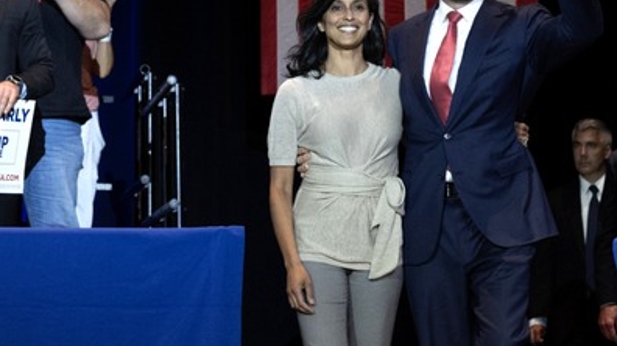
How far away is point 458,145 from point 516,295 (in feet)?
1.46

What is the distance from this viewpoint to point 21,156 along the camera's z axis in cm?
533

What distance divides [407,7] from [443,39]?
2994 mm

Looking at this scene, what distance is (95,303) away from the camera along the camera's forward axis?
13.7 ft

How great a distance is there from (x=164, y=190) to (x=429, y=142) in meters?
2.20

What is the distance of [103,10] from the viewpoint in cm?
621

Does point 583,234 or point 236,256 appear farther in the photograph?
point 583,234

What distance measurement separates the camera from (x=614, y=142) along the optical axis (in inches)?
316

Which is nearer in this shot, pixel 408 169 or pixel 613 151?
pixel 408 169

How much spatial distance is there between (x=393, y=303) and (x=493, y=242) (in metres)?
0.34

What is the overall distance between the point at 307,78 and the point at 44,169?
4.39 ft

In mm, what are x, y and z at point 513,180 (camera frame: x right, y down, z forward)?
(571, 19, 4637)

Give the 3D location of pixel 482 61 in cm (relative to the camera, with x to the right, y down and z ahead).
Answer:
(49, -31, 466)

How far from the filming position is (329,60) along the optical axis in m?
4.82

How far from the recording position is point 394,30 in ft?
16.1

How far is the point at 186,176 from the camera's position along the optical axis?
7.91 m

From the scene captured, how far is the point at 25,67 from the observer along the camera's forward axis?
5.57 meters

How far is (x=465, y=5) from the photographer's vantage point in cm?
476

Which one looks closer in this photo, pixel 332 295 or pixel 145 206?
pixel 332 295

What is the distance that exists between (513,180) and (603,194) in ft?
7.94

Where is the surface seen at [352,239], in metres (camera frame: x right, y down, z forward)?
(0.12, 0.18, 4.62)
